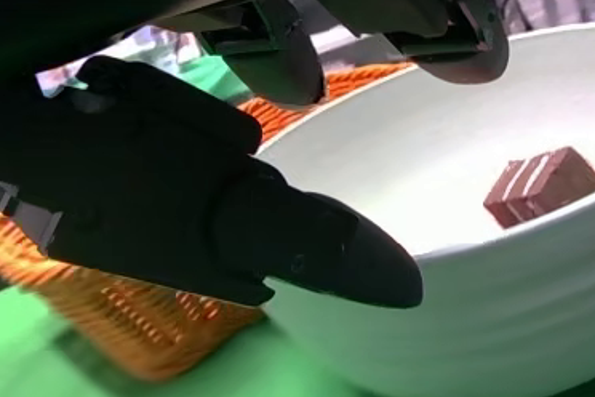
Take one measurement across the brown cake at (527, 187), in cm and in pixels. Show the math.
Physical span ≈ 4.4 cm
Edges: (483, 205), (589, 164)
Span in the image = √((589 - 483)² + (205 - 164)²) = 114 px
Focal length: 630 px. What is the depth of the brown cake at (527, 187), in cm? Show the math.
Depth = focal length · physical span / span in the image = 630 · 4.4 / 114 = 24.3 cm
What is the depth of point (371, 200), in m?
0.321
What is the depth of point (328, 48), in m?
1.224
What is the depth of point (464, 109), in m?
0.337
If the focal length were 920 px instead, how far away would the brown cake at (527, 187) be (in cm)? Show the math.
Depth = focal length · physical span / span in the image = 920 · 4.4 / 114 = 35.5 cm
